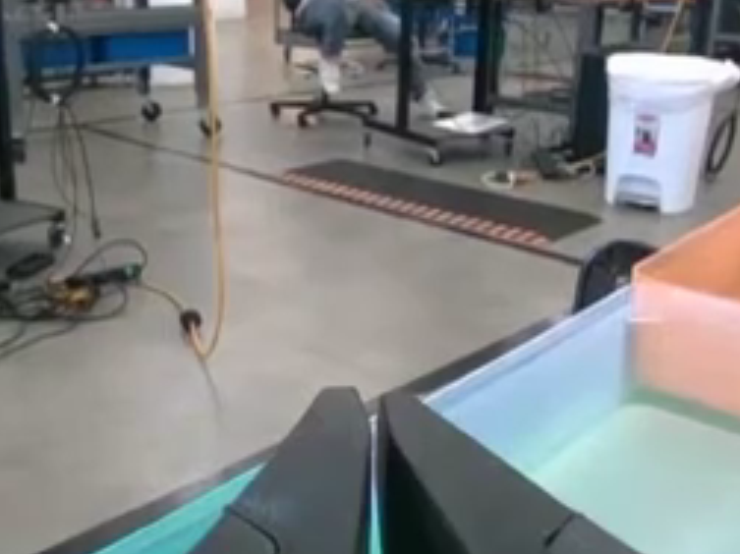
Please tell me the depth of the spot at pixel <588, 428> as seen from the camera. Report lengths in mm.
Maybe 499mm.
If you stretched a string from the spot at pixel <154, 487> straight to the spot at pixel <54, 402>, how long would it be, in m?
Looks like 0.473m.
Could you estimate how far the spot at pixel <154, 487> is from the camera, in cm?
196.5cm or so.
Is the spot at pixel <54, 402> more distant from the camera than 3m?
no
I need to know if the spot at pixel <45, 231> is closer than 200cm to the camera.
no
